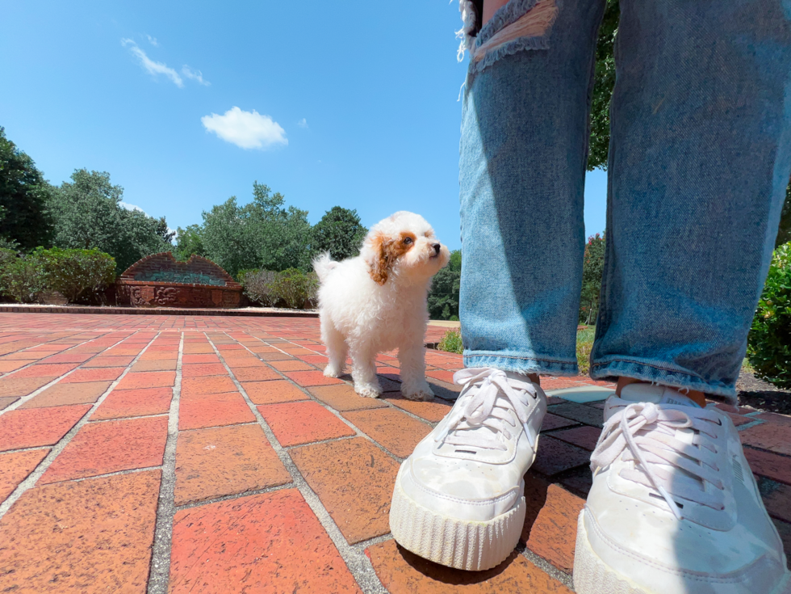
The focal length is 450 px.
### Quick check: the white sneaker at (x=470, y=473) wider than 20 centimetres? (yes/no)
no

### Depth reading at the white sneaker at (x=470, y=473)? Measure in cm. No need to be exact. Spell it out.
thirty-six centimetres

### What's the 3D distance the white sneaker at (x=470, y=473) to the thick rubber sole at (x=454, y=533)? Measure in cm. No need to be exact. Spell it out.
five centimetres

